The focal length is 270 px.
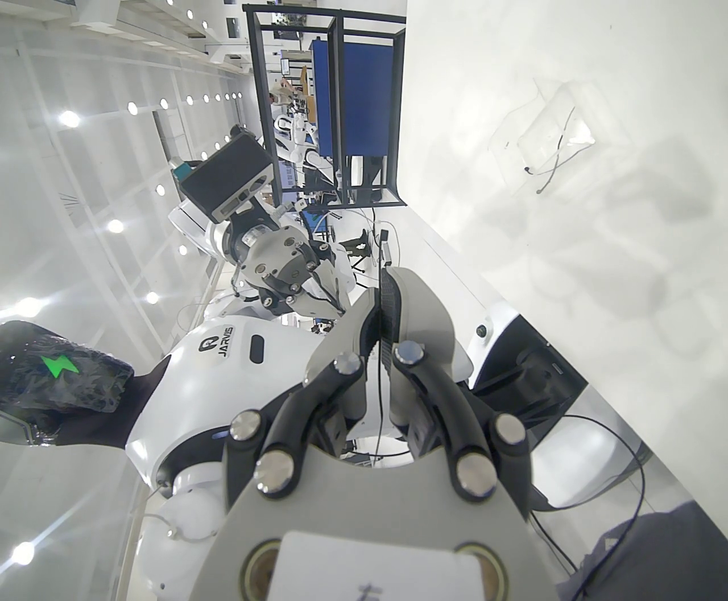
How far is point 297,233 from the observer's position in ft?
0.934

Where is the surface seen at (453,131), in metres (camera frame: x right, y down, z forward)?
(0.163, -0.295, 0.505)

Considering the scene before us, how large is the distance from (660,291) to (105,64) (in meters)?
5.732

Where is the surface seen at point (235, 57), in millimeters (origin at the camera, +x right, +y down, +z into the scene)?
(-2680, -4702, 5254)

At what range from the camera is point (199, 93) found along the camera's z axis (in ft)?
17.109

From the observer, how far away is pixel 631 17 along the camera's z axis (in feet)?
0.664

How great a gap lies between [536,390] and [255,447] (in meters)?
1.026

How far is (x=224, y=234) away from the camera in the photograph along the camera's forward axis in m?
0.290

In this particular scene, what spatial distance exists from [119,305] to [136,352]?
2.228 feet

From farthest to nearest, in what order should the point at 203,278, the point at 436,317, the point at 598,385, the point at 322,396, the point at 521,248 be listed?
the point at 203,278, the point at 521,248, the point at 598,385, the point at 436,317, the point at 322,396

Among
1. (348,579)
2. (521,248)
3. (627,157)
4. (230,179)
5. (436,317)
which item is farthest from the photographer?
(521,248)

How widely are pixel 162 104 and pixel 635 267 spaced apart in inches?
253.82

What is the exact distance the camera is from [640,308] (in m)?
0.238

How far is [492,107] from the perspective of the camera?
393 mm

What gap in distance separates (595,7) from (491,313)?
0.889 metres

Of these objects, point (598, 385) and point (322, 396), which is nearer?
point (322, 396)

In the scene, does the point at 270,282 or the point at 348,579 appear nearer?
the point at 348,579

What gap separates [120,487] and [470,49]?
4970 mm

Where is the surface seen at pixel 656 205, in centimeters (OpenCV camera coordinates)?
(24.7, -7.0, 21.6)

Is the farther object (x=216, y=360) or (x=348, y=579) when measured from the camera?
(x=216, y=360)

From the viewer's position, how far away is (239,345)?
454 millimetres

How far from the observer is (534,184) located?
339 millimetres

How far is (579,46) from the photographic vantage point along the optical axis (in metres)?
0.255
